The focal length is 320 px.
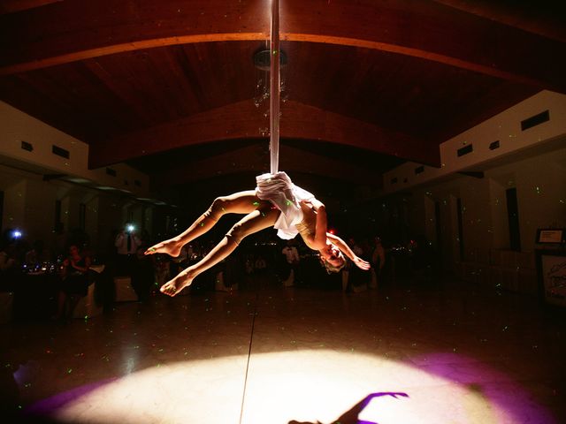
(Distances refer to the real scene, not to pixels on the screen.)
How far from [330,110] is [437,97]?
83.4 inches

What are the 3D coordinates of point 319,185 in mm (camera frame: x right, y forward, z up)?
(1578, 13781, 1122)

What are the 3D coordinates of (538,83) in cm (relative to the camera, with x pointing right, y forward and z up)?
(300, 378, 152)

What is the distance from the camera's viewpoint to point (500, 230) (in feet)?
23.1

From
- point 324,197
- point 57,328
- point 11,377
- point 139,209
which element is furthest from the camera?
point 324,197

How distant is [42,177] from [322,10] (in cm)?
643

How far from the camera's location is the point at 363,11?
3.63 metres

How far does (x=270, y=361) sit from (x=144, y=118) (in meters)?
5.37

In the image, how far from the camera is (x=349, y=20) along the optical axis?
3621mm

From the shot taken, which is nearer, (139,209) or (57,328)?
(57,328)

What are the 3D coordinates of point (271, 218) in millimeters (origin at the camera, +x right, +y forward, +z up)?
(-79, 2305, -48)

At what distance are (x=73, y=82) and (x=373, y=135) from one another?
18.5ft

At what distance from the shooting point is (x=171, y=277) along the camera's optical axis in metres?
6.70

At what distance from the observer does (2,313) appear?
4.23 m

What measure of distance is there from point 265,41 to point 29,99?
3.68 meters

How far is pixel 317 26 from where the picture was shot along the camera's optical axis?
3.63m

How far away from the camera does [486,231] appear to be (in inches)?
285

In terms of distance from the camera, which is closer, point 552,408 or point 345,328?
point 552,408

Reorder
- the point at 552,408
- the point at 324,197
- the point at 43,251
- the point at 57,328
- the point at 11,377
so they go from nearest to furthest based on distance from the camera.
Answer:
1. the point at 552,408
2. the point at 11,377
3. the point at 57,328
4. the point at 43,251
5. the point at 324,197

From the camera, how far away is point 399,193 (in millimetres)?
10234

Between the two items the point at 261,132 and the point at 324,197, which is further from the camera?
the point at 324,197

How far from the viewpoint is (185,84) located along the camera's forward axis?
5.38m

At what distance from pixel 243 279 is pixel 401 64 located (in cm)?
649
